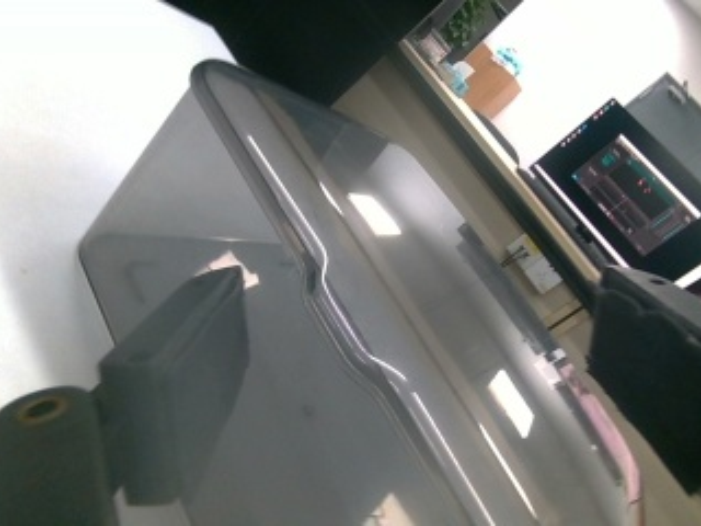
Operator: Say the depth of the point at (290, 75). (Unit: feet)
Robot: I'd say 4.5 ft.
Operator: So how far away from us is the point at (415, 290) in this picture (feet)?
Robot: 0.6 ft or so.
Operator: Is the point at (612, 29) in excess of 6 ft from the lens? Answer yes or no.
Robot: Yes.
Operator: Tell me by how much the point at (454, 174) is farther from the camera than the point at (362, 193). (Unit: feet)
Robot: 4.2 ft.
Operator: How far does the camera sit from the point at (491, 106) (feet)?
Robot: It's about 13.6 ft away.
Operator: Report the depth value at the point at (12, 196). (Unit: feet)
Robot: It's 0.7 ft away.
